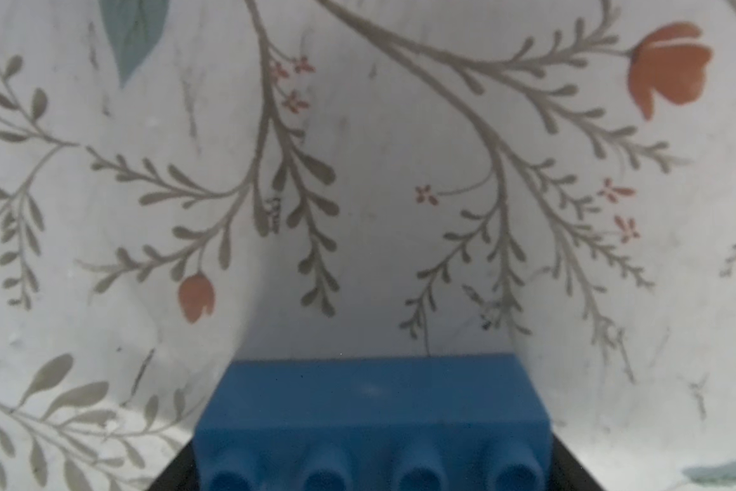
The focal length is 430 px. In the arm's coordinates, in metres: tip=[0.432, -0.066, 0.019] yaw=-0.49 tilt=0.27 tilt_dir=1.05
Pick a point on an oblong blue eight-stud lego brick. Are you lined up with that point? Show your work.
Oblong blue eight-stud lego brick: at (374, 413)
Where the gripper would land: (371, 441)
Gap right in the image ≈ 0.001 m
Gap up in the image ≈ 0.017 m
Image right, in the arm's axes = (cos(yaw), sin(yaw)) = (cos(-0.49), sin(-0.49)) = (0.882, -0.471)
Image up, in the arm's axes = (-sin(yaw), cos(yaw)) = (0.471, 0.882)
Move = gap right × image right + gap up × image up = 0.001 × (0.882, -0.471) + 0.017 × (0.471, 0.882) = (0.009, 0.015) m
New position = tip + move = (0.432, -0.066) + (0.009, 0.015) = (0.441, -0.051) m
Length of the move = √(0.009² + 0.015²) = 0.017 m
Lined up (within 0.02 m)? 0.017 < 0.02, so yes
